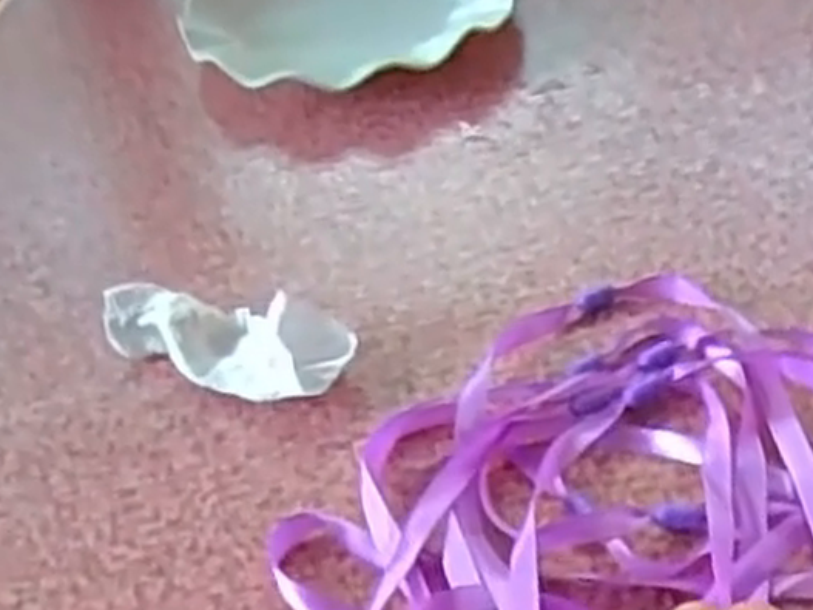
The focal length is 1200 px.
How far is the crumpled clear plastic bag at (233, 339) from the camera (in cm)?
48.0
